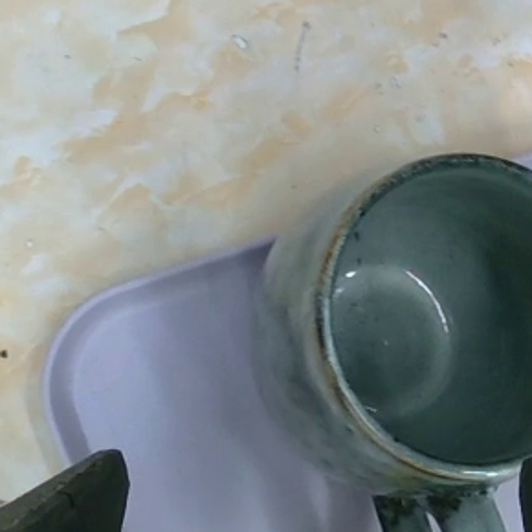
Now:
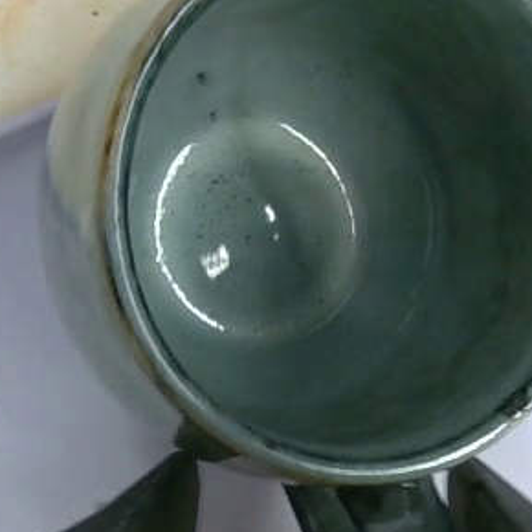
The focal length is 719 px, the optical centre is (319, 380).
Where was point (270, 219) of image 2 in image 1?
[390, 334]
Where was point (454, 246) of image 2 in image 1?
[521, 356]
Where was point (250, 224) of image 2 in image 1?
[375, 336]
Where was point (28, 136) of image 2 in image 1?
[240, 259]
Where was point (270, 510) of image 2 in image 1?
out of view
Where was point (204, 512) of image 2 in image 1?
out of view
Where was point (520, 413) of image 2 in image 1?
out of view
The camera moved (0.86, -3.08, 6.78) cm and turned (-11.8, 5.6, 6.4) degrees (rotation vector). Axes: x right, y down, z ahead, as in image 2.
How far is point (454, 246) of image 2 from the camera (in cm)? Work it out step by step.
Same point in image 1: (521, 356)
Lens distortion: small
With the camera's turn undone = (521, 356) rotated by (11.8, -5.6, -6.4) degrees = (440, 188)
Shift in y = 188 - 246 = -58 px
Pixels from centre = 188 - 380 = -192 px
Depth = (focal length × move down - pixels from centre × move ahead) / shift = (719 × (-3.08) - (-192) × 6.78) / (-58) = (-2214.52 - (-1301.76)) / (-58) = -912.76 / (-58) = 15.7 cm
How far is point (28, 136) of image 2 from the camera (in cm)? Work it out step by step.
Same point in image 1: (240, 259)
Lens distortion: small
With the camera's turn undone = (240, 259) rotated by (11.8, -5.6, -6.4) degrees = (138, 110)
Shift in x = 138 - 28 = 110 px
Pixels from centre = 138 - 319 = -181 px
Depth = (focal length × move right - pixels from centre × move ahead) / shift = (719 × 0.86 - (-181) × 6.78) / 110 = (618.34 - (-1227.18)) / 110 = 1845.52 / 110 = 16.8 cm
